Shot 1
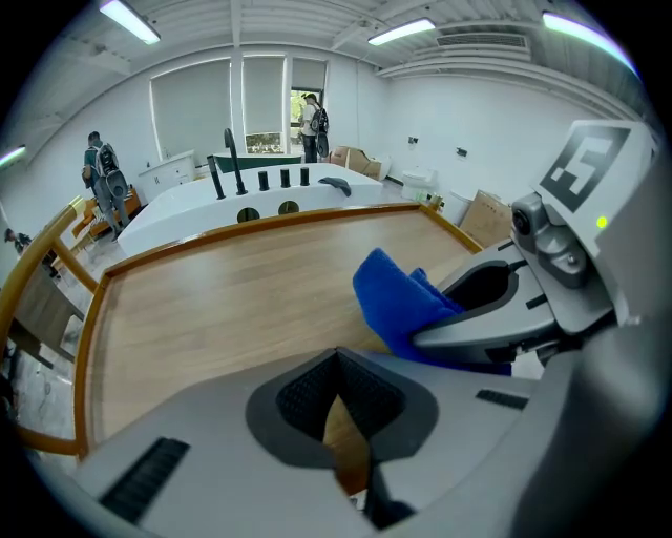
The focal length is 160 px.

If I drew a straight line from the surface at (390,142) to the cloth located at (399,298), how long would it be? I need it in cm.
about 432.6 cm

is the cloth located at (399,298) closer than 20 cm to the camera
yes

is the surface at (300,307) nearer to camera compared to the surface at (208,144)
yes

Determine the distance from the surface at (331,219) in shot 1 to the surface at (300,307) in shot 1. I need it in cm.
about 16.1 cm

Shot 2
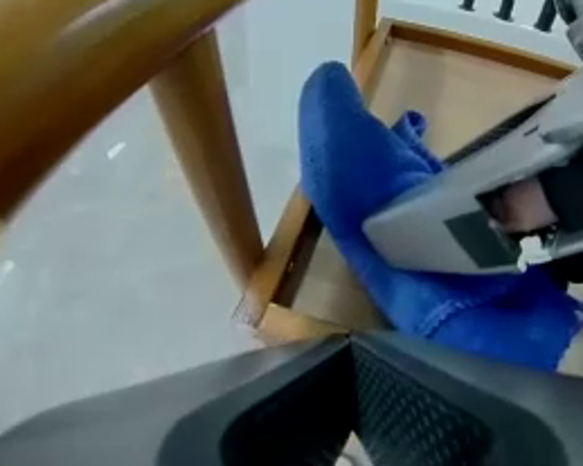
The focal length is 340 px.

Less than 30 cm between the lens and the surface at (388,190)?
yes

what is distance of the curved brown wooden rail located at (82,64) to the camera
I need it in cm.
about 4.2 cm

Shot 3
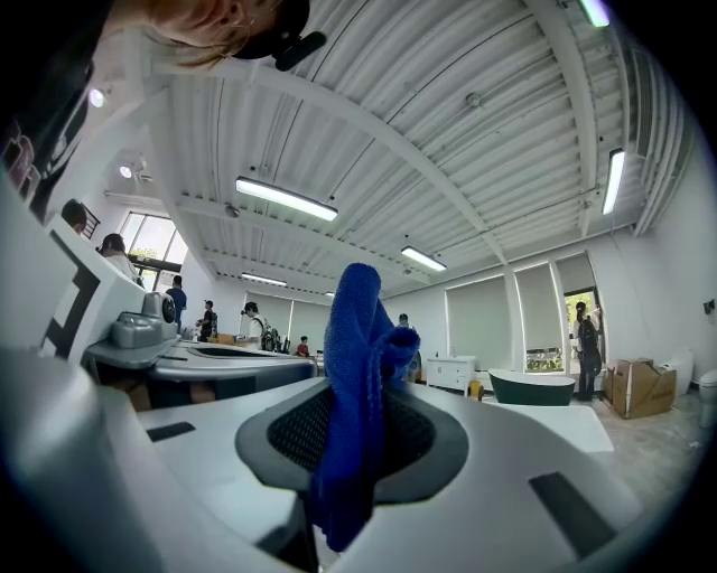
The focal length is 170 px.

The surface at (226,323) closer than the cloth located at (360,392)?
no

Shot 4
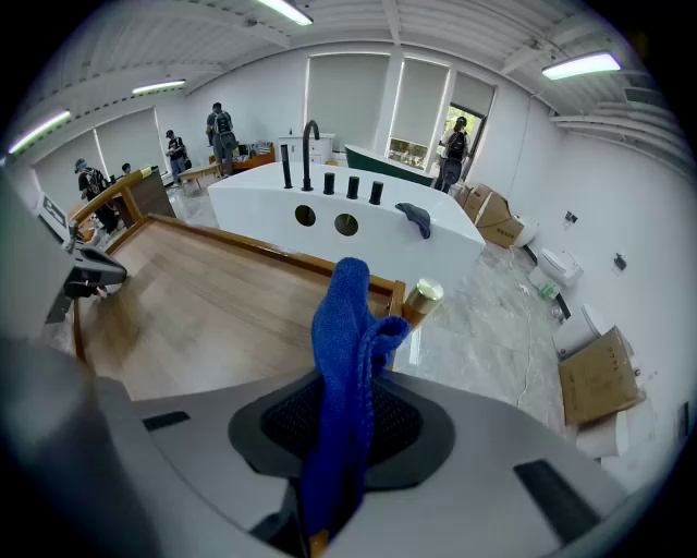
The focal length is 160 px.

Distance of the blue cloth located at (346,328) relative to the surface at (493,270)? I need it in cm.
about 214.5 cm

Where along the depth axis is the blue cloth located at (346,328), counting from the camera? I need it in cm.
about 9.7 cm

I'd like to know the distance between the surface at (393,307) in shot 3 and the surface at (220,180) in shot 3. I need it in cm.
about 509.7 cm

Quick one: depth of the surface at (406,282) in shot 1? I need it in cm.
about 10.8 cm

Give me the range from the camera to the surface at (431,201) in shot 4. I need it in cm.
about 76.8 cm

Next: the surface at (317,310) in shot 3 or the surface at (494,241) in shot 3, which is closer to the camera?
the surface at (494,241) in shot 3

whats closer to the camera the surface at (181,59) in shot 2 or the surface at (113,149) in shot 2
the surface at (181,59) in shot 2

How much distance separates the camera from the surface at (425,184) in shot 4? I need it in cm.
about 171.8 cm

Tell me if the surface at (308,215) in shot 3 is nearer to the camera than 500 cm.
yes

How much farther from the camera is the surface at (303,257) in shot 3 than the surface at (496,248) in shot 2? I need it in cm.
358.3 cm

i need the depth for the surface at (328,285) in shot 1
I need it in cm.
about 16.8 cm

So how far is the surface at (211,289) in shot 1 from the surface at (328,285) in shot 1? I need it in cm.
about 12.9 cm

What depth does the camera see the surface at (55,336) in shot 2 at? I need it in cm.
about 80.0 cm

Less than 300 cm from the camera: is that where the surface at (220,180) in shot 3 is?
yes

